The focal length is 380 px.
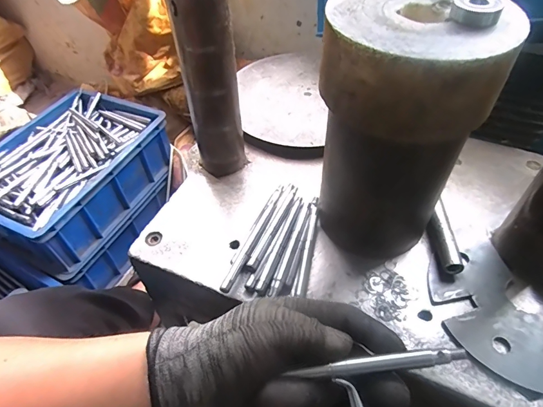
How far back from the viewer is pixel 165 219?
0.494m

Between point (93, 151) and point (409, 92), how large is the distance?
77.3 centimetres

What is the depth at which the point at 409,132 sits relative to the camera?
286 mm

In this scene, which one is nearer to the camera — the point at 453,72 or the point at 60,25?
the point at 453,72

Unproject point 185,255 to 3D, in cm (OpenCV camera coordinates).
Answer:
(-10.4, 6.3, 45.8)

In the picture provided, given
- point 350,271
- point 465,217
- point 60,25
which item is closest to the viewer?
point 350,271

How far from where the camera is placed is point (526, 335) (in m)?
0.375

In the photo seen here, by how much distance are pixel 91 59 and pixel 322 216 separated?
4.257ft

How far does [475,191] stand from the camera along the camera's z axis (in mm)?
511

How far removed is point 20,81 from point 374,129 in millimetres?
1705

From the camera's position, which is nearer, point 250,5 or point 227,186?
point 227,186

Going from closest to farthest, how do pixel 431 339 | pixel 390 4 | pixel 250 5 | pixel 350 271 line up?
1. pixel 390 4
2. pixel 431 339
3. pixel 350 271
4. pixel 250 5

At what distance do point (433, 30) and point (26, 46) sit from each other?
1675mm

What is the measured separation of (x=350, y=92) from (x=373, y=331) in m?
0.178

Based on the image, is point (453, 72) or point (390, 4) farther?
point (390, 4)

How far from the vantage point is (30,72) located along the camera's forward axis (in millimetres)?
1554

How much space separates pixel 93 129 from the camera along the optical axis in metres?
0.918

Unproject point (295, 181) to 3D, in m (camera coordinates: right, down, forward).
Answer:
(0.033, -0.029, 0.519)

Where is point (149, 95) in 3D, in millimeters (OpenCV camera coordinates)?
(-356, -314, 1105)

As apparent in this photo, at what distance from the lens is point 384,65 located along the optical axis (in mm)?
259

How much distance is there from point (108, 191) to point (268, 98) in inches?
16.82

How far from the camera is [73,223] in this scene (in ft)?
2.583

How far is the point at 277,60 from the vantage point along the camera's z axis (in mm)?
702
